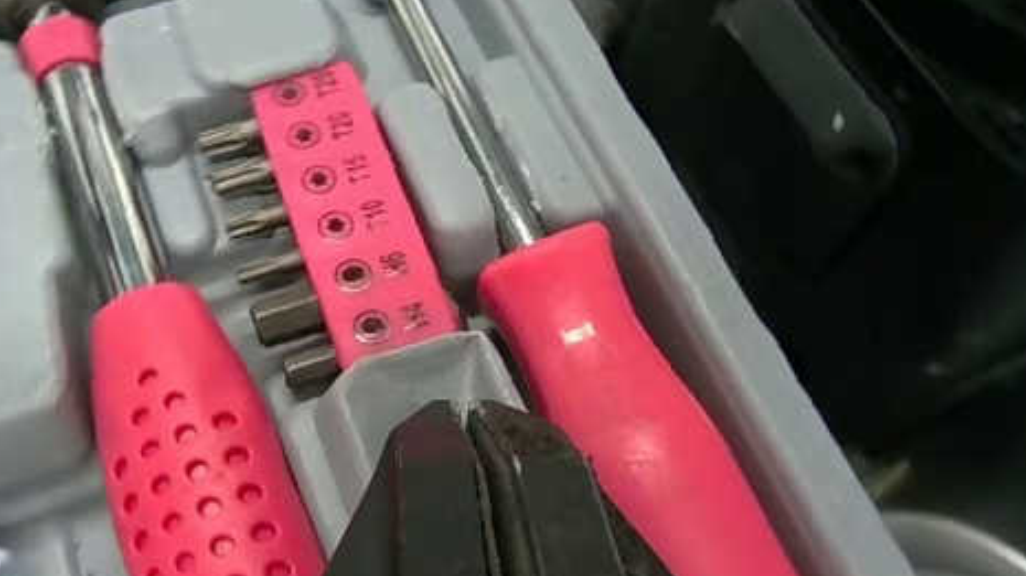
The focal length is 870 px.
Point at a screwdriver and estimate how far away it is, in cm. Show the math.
Location: (601, 378)
Opposite edges: (542, 405), (652, 343)
Apparent size = √((652 − 542)² + (405 − 343)²) = 126 px
True size ≈ 1.5 cm
Distance = focal length × true size ÷ apparent size = 870 × 1.5 ÷ 126 = 10.4 cm
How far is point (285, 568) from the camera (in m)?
0.094
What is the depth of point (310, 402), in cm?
10.5
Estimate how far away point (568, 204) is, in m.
0.115
